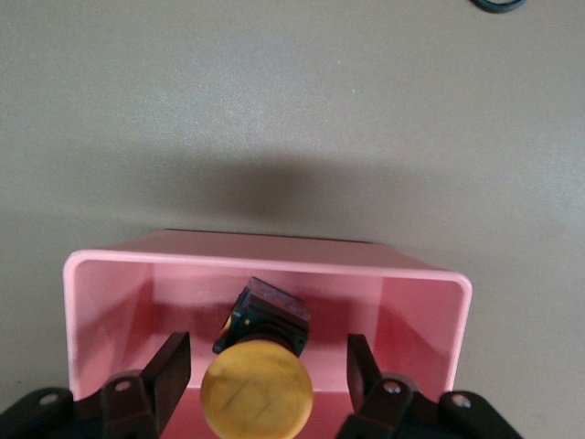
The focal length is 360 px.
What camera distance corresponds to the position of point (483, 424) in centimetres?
9.3

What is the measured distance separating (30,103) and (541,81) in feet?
0.856

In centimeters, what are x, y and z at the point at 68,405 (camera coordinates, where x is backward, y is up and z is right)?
(-10.4, -5.5, -6.7)

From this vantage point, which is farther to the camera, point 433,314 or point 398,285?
point 398,285

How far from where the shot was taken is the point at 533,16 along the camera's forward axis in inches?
7.15

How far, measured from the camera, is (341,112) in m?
0.182

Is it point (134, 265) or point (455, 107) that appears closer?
point (134, 265)

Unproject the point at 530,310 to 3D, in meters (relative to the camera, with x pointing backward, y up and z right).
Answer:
(-0.212, -0.054, 0.143)

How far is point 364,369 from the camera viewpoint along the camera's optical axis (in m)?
0.123

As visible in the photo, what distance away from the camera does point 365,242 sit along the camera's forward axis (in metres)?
0.195

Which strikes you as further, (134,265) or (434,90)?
(434,90)

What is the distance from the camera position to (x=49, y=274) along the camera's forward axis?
184 millimetres

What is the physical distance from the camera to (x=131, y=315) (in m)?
0.162

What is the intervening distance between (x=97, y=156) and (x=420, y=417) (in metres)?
0.178

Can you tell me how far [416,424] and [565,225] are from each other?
0.169m

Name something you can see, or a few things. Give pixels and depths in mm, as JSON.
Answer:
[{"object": "tray", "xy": [101, 302], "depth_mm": 134}, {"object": "yellow cap", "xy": [258, 396], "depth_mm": 116}]

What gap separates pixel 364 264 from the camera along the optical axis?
0.128 metres

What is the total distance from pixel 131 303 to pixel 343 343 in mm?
116
